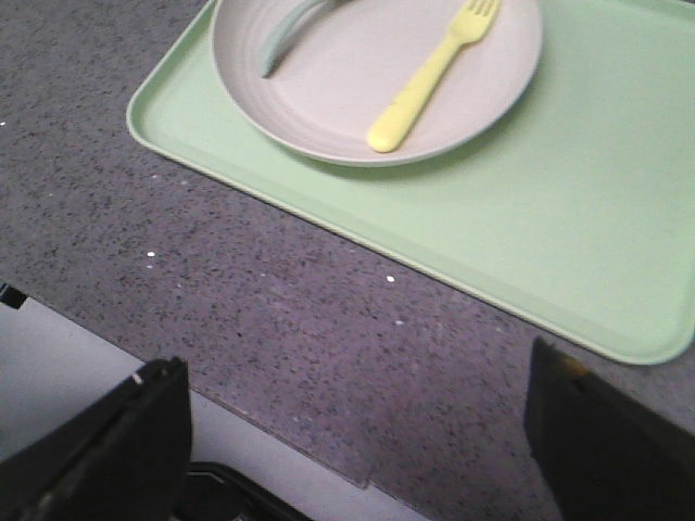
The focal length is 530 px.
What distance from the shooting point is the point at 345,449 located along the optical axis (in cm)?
28.9

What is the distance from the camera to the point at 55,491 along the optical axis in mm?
69

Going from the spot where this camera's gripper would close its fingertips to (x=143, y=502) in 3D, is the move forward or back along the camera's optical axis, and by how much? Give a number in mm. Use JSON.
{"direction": "back", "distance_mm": 22}

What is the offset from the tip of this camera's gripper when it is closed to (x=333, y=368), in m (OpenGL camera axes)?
(-0.009, -0.037, -0.190)

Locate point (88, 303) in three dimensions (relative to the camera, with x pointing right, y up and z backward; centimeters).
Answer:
(-15.8, -3.4, -33.4)

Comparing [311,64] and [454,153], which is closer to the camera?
[454,153]

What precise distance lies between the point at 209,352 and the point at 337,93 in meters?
0.198

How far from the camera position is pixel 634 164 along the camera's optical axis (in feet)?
1.121

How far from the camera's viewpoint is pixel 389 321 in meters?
0.315

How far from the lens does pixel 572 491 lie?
0.096 meters

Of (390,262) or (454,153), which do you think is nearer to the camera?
(390,262)

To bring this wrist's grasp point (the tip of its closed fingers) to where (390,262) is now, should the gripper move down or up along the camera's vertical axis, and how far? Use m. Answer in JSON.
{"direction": "up", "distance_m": 0.023}

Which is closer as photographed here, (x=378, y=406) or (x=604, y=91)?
(x=378, y=406)

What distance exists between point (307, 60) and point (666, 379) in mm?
307

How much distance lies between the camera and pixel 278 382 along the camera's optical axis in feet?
1.004

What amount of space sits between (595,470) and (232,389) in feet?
0.809

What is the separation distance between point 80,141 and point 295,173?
0.522 ft

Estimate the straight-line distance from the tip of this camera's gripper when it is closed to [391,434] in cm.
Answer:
18.8

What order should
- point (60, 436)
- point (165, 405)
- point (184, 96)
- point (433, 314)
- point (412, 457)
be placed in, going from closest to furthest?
point (60, 436), point (165, 405), point (412, 457), point (433, 314), point (184, 96)

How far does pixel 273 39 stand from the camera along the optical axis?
392 mm

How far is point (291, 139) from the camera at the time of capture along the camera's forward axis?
0.351m

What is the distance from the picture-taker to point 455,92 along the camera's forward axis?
37.7cm

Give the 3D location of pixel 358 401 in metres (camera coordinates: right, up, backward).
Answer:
(0.008, -0.085, -0.299)

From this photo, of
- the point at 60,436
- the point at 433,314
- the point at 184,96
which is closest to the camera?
the point at 60,436

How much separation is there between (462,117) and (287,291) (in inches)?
6.64

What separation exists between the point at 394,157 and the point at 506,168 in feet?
0.249

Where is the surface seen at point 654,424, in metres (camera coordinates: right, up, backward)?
(0.047, -0.027, -0.082)
